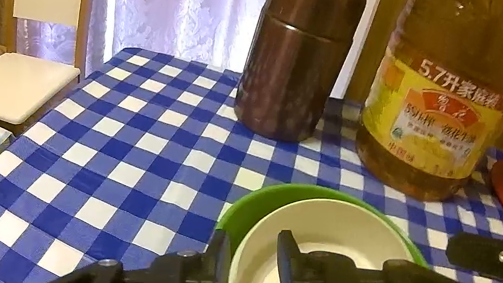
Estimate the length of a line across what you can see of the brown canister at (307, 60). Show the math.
Actual span ≈ 10.7 cm
Edge pixels: (252, 41), (339, 71)
Span in the image = √((339 - 252)² + (71 - 41)²) = 92 px
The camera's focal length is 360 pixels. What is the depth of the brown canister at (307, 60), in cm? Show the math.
Depth = focal length × actual span / span in the image = 360 × 10.7 / 92 = 41.9 cm
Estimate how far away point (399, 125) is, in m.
0.372
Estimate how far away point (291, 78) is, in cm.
40.1
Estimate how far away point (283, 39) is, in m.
0.380
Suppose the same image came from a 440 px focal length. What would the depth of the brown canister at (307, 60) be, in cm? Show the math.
Depth = focal length × actual span / span in the image = 440 × 10.7 / 92 = 51.2 cm
